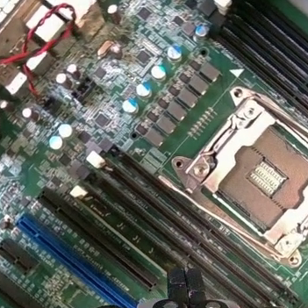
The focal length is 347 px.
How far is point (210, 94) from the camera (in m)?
0.211
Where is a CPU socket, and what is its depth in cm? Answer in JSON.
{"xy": [263, 173], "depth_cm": 21.2}
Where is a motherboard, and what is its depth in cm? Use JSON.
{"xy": [142, 99], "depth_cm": 21.1}
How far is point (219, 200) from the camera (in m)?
0.206
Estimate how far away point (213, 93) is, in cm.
21.1
